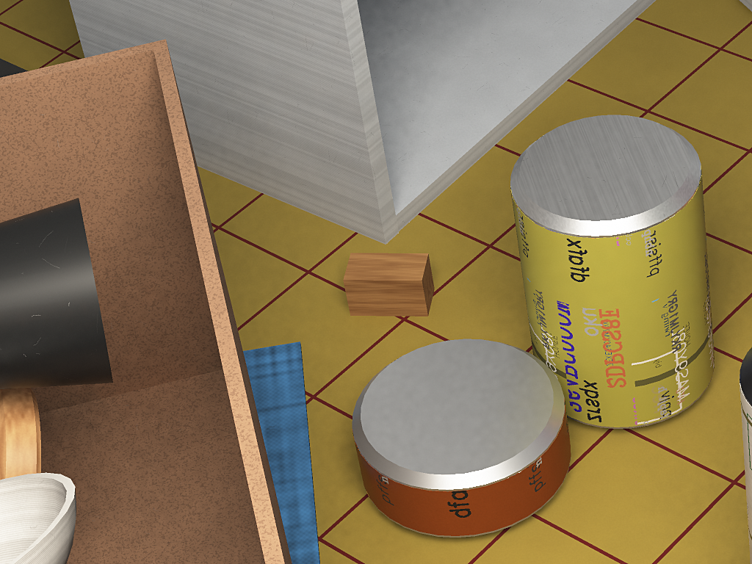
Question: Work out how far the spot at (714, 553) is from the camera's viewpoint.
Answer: Depth: 88.6 centimeters.

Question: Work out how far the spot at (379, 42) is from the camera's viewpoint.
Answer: Depth: 116.1 centimeters.

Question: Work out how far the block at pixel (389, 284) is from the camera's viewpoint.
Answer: Depth: 100.5 centimeters.

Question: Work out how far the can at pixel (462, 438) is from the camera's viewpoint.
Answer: Depth: 90.3 centimeters.

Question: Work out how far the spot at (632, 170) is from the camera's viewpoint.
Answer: Depth: 89.3 centimeters.

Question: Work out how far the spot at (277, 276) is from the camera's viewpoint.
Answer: Depth: 104.9 centimeters.

